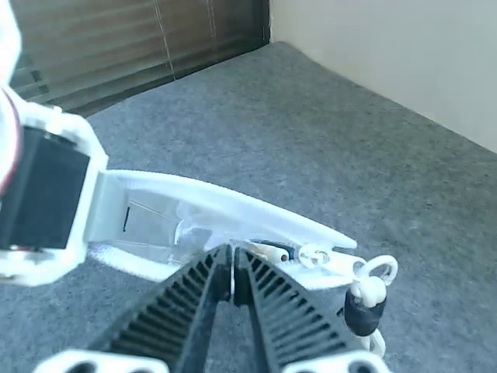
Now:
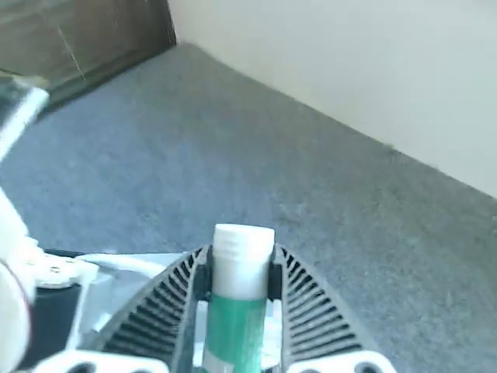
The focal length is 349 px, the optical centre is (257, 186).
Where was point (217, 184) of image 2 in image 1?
[304, 186]
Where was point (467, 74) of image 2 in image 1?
out of view
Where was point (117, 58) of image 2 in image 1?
[209, 49]
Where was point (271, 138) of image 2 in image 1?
[373, 144]
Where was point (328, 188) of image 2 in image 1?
[449, 210]
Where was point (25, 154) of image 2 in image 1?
[102, 130]
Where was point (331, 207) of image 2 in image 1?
[454, 234]
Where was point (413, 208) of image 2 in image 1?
out of view
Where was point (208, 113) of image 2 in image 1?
[299, 110]
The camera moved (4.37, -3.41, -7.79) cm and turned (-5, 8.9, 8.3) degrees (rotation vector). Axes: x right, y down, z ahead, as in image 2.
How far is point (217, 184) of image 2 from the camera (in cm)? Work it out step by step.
Same point in image 1: (304, 186)
Lens distortion: small
Corrected for the turn = (304, 186) rotated by (5, -8.9, -8.3) degrees = (247, 153)
Disparity in y = 153 − 184 = -31 px
Pixels from centre = 153 − 186 = -33 px
Depth = (focal length × move down − pixels from centre × move ahead) ÷ disparity = (349 × (-3.41) − (-33) × (-7.79)) ÷ (-31) = (-1190.09 − 257.07) ÷ (-31) = -1447.16 ÷ (-31) = 46.7 cm
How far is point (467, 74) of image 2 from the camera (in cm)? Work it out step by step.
Same point in image 1: out of view, so can't triangulate
Estimated depth ≈ 37.1 cm
